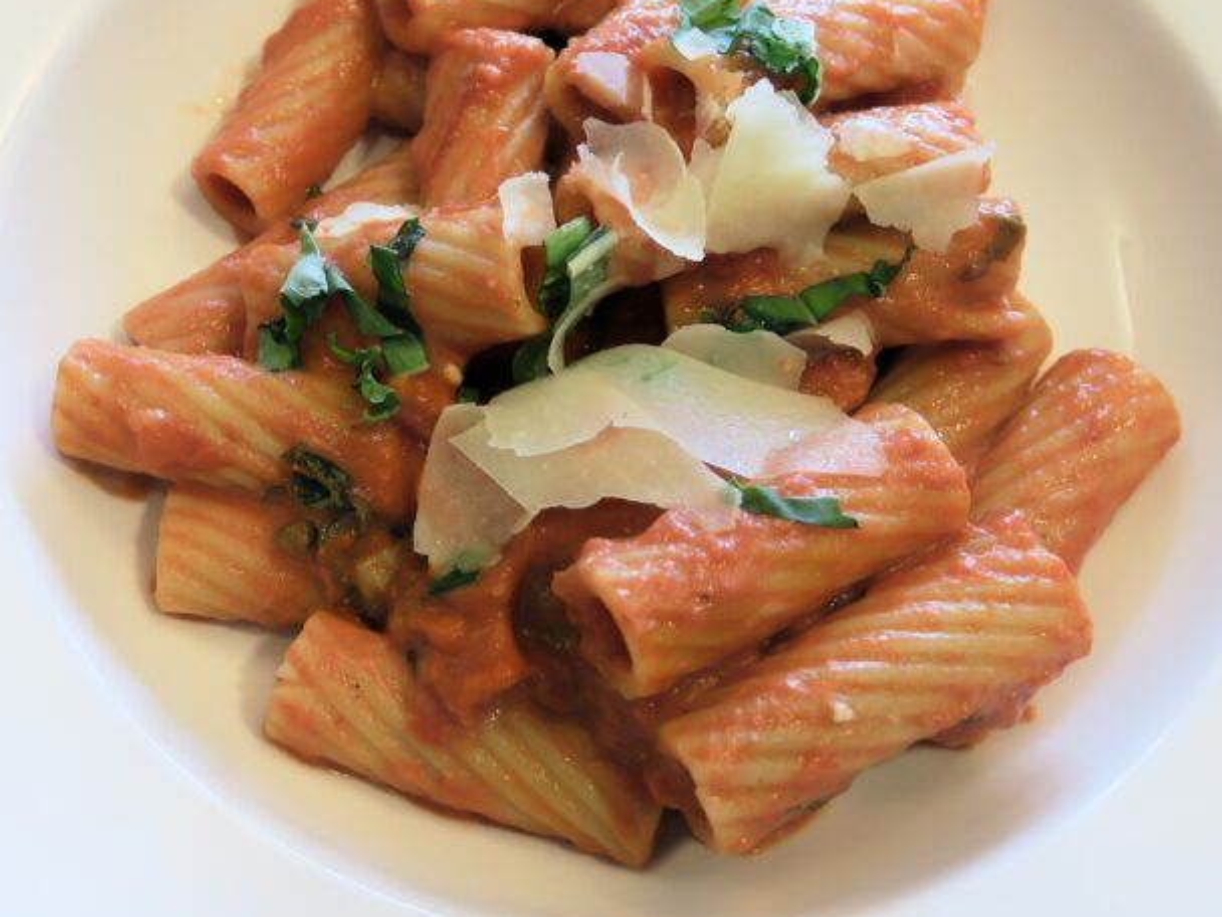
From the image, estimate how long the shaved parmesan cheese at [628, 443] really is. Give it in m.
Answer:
0.056 metres
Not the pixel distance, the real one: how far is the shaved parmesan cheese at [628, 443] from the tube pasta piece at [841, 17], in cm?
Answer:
7.4 centimetres
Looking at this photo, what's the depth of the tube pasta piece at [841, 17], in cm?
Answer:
30.4 centimetres
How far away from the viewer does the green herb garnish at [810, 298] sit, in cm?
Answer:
28.9 centimetres
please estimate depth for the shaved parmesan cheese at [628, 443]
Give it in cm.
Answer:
26.8 centimetres
